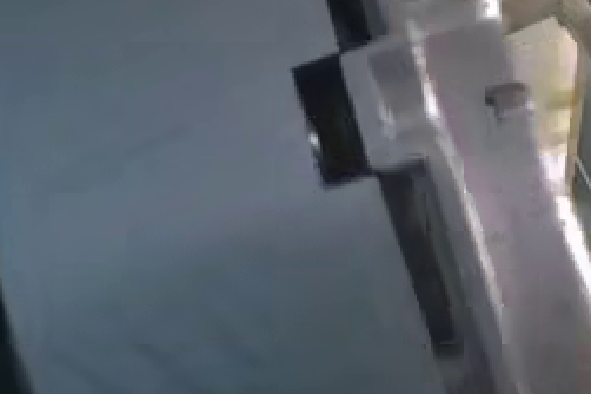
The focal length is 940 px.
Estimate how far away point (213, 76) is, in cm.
6.8
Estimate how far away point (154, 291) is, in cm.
6.5
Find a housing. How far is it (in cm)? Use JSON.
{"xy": [231, 371], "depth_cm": 6.4}
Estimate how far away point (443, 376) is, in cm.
6.6
